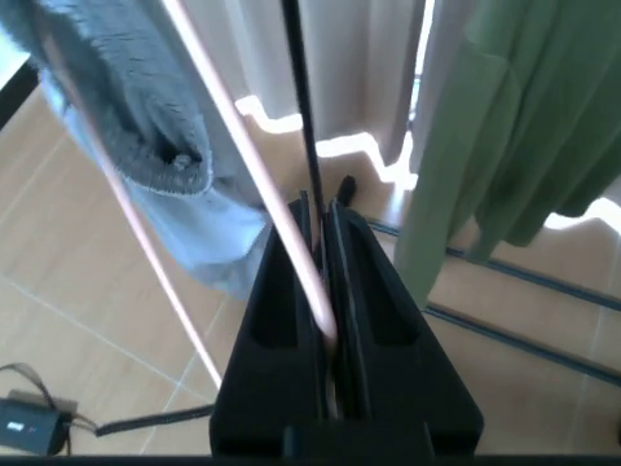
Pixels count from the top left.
Prompt: Point (566, 300) is how far from the camera, in inches?
Response: 37.9 inches

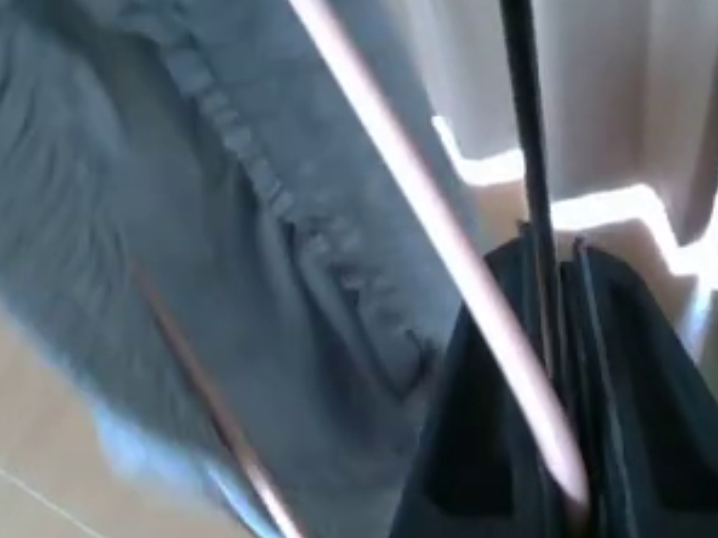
Prompt: Point (437, 23) is how far from the camera, in inches?
Response: 32.4 inches

